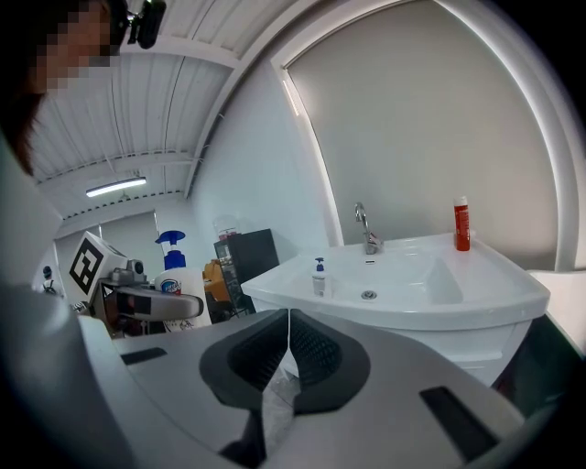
Input: Assess if point 371,164 is at a larger distance from the camera than point 246,181. Write 1 for yes and 0 for no.
Output: 0
Input: Give me the depth of point 182,161.
Output: 6.3ft
Input: I'm checking: point 185,180 further than 5.2ft from the camera? Write 1 for yes and 0 for no.
Output: 1
Input: From the camera's point of view, is point 207,253 more than 4ft away? Write 1 for yes and 0 for no.
Output: 1
Input: Find the depth of point 382,133.
Output: 2.0ft
Input: distance from camera to point 223,289?
Output: 6.7ft
